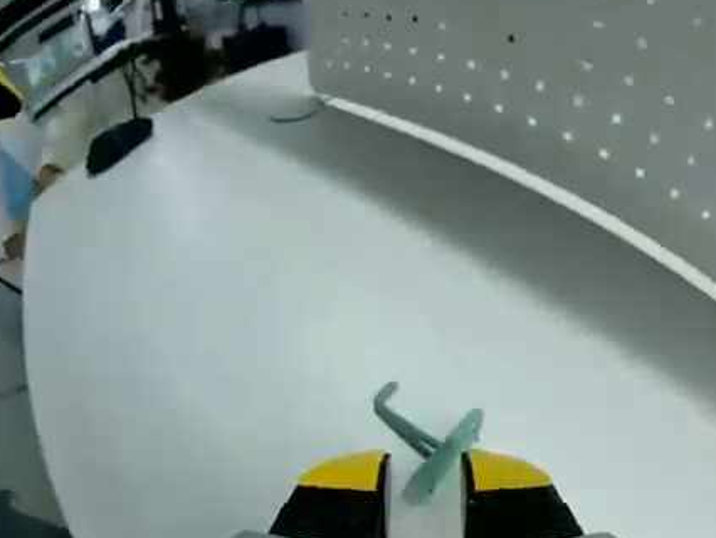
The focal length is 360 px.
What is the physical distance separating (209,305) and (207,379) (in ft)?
0.15

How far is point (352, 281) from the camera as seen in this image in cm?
18.5

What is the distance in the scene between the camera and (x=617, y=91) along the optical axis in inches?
5.58

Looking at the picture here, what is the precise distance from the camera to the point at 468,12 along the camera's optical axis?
0.18 metres

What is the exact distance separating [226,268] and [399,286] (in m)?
0.10

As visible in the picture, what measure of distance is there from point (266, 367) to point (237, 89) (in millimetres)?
415

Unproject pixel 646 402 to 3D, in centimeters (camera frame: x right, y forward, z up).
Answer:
(13.3, 11.8, -6.3)

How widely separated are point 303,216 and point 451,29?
6.40 inches

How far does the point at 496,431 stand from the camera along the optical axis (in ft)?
0.41

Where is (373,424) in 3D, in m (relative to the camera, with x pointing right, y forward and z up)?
(0.005, 0.134, -0.062)

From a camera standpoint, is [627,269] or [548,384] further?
[627,269]

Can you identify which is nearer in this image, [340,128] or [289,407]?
[289,407]

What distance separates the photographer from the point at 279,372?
15.4 cm

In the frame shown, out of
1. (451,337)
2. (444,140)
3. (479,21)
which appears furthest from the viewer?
(444,140)

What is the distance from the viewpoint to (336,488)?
79 millimetres

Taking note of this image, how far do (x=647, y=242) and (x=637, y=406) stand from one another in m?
0.12

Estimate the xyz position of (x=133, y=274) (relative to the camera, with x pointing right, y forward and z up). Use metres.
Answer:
(-0.155, 0.209, -0.002)

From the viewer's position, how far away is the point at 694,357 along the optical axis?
125mm

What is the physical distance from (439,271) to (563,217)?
0.10 meters

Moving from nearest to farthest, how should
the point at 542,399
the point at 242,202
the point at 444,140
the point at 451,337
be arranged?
1. the point at 542,399
2. the point at 451,337
3. the point at 242,202
4. the point at 444,140

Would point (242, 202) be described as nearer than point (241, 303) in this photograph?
No

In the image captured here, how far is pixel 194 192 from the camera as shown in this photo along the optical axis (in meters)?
0.26

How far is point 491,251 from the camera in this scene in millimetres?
190
